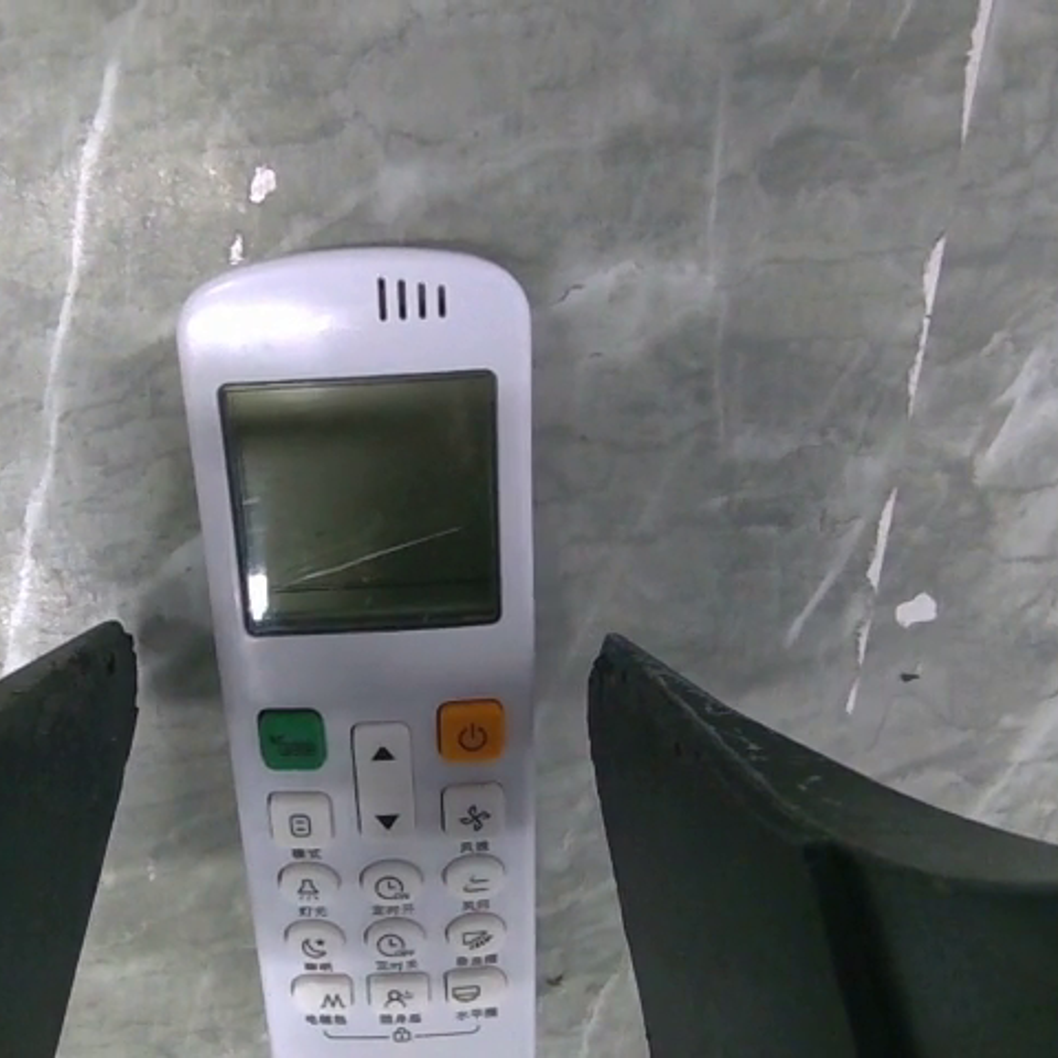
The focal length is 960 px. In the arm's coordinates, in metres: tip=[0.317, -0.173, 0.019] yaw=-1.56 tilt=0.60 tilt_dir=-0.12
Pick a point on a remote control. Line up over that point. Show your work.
Remote control: pixel (358, 640)
Spot straight below the gripper: (362, 646)
Gap right in the image ≈ -0.001 m
Gap up in the image ≈ 0.006 m
Image right, in the arm's axes = (cos(yaw), sin(yaw)) = (cos(-1.56), sin(-1.56)) = (0.011, -1.000)
Image up, in the arm's axes = (-sin(yaw), cos(yaw)) = (1.000, 0.011)
Move = gap right × image right + gap up × image up = -0.001 × (0.011, -1.000) + 0.006 × (1.000, 0.011) = (0.006, 0.001) m
New position = tip + move = (0.317, -0.173) + (0.006, 0.001) = (0.323, -0.172) m
Distance to move = √(0.006² + 0.001²) = 0.006 m
Lined up before moving (within 0.02 m)? 0.006 < 0.02, so yes
